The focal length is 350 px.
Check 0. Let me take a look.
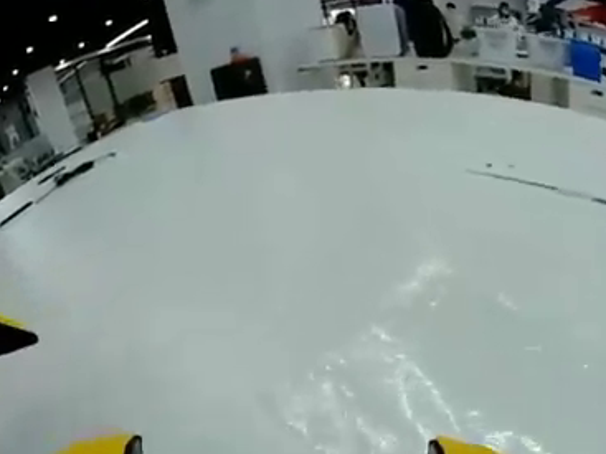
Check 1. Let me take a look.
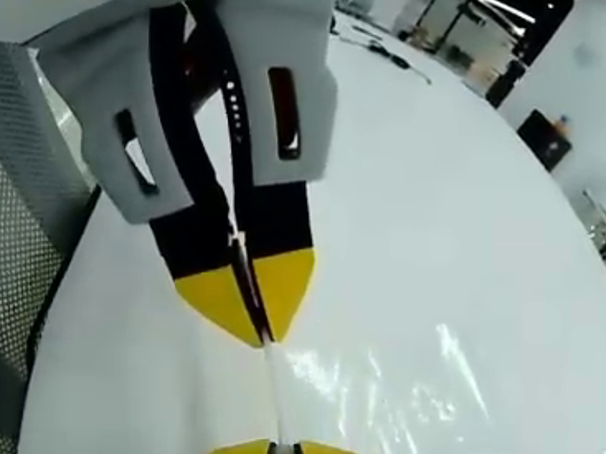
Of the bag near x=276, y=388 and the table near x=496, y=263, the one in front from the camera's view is the bag.
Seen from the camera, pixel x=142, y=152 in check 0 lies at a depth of 876 mm.
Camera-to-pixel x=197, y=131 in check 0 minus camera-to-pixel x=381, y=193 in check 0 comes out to 550 mm.
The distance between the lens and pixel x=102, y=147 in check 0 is 1189 mm.
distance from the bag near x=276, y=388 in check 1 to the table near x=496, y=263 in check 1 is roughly 337 mm
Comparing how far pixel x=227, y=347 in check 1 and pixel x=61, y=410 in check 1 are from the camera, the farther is pixel x=227, y=347 in check 1.
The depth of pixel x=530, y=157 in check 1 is 1090 mm.
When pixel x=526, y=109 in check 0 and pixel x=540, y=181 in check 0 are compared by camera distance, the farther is pixel x=526, y=109 in check 0.
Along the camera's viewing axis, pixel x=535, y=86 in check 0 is 2975 mm out.
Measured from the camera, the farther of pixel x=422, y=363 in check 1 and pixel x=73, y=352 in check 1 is pixel x=422, y=363 in check 1.
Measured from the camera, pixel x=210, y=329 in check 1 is 185 mm away.
